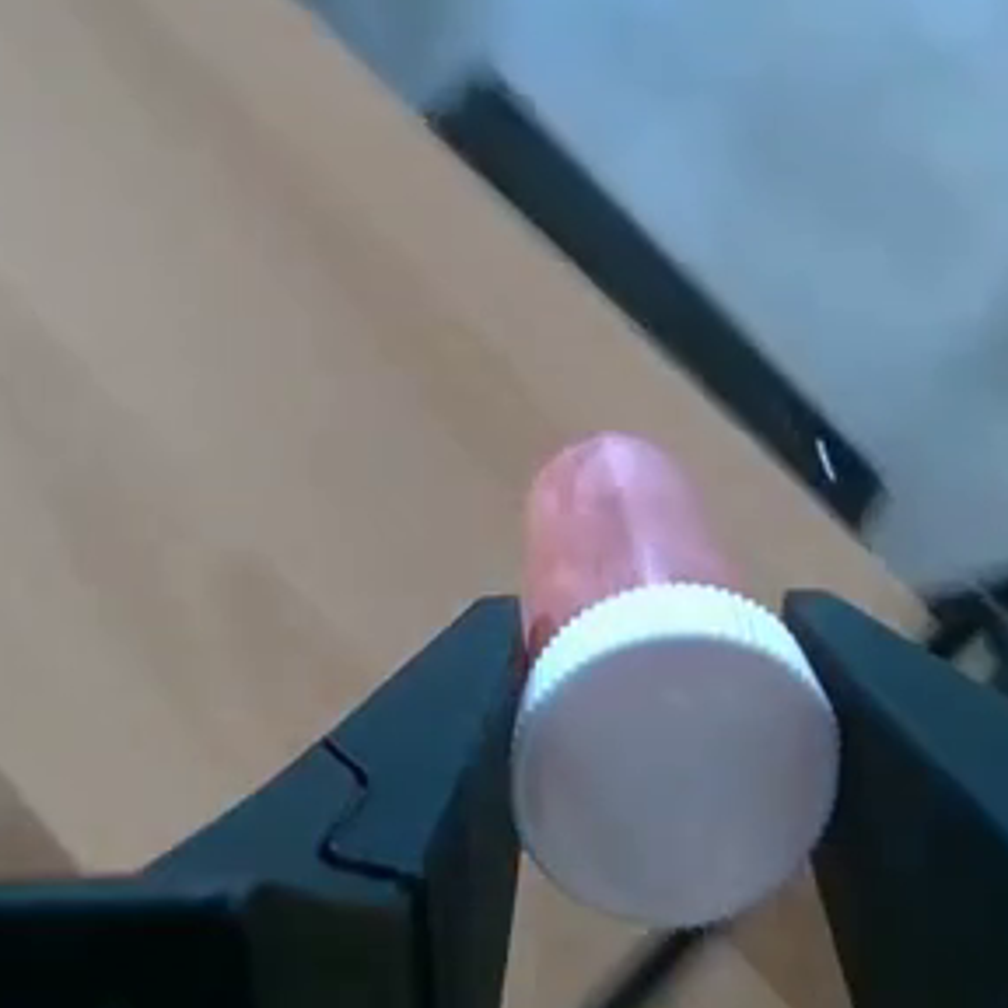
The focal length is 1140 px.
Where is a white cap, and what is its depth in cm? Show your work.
Position in the image: (680, 729)
Opposite edges: (675, 586), (675, 925)
Apparent span = 925 − 586 = 339 px
Actual span ≈ 2.7 cm
Depth = focal length × actual span / apparent span = 1140 × 2.7 / 339 = 9.1 cm
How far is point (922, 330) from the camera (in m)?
1.412
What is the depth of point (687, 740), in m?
0.086
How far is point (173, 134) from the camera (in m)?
0.317
